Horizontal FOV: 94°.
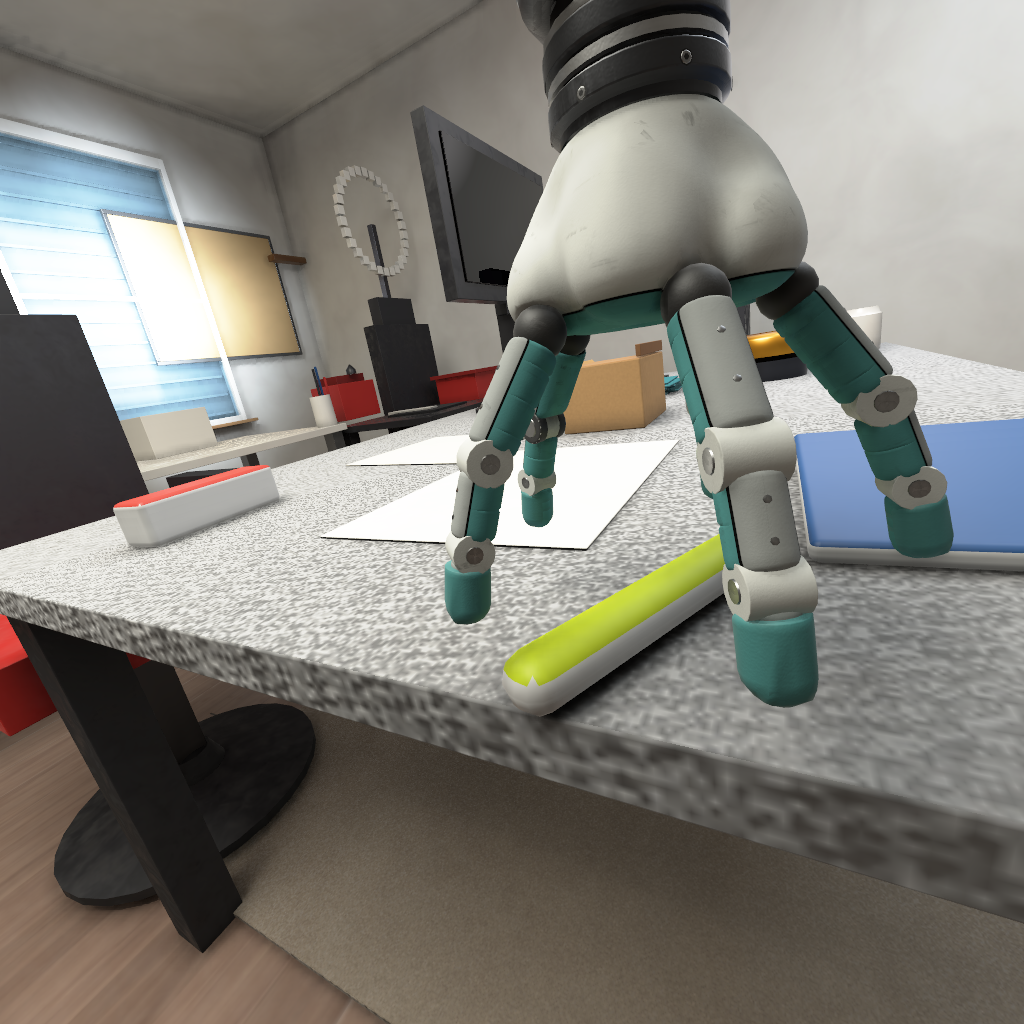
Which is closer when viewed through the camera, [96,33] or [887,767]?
[887,767]

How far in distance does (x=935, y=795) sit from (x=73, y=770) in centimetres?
191.6

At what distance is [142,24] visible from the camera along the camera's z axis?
227.7cm

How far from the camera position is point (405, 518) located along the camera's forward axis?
0.479 m

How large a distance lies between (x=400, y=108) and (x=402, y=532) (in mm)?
3524

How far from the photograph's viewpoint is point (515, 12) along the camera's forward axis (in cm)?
244.4

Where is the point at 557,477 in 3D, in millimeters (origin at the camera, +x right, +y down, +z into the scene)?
(52, -39, 537)

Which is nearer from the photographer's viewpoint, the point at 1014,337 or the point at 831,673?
the point at 831,673

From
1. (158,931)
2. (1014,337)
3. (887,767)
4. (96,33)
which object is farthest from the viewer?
(96,33)

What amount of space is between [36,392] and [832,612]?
149.7 cm

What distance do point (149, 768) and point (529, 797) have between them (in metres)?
0.683

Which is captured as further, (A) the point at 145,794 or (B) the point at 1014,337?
(B) the point at 1014,337

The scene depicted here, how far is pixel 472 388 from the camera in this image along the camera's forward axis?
261.8 cm

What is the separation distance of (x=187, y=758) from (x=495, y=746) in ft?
4.124

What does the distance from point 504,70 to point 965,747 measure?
3.443m

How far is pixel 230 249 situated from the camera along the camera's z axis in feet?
10.438

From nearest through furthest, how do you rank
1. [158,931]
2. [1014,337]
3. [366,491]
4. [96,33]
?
[366,491], [158,931], [1014,337], [96,33]

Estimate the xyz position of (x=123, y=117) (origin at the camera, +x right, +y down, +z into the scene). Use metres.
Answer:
(-2.203, -2.237, 2.689)

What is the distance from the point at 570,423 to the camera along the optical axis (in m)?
0.820

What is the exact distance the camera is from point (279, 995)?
2.438 feet

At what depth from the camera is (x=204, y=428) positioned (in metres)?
2.169

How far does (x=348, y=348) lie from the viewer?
3695 millimetres

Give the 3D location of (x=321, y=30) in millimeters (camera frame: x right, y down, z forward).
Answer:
(-1007, -2546, 2507)
